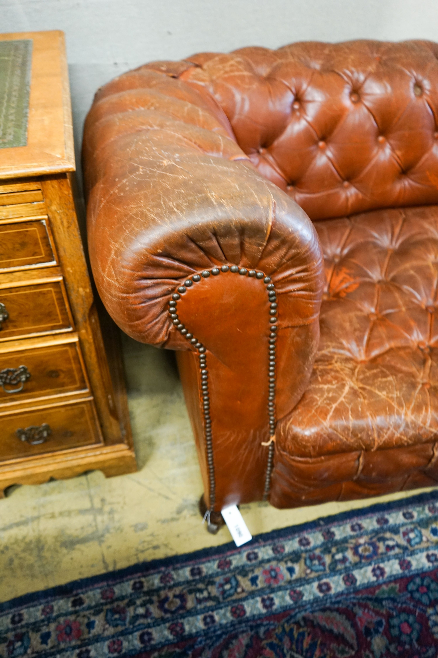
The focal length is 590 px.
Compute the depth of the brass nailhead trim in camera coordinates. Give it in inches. That's 35.9 inches.
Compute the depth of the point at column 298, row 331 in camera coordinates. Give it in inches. That's 35.3 inches.
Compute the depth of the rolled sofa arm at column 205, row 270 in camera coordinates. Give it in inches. That's 32.1 inches.
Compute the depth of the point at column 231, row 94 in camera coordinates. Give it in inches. That's 47.7 inches.
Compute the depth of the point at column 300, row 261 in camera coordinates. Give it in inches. That's 32.6 inches.
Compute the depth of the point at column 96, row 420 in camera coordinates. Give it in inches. That's 46.8 inches.
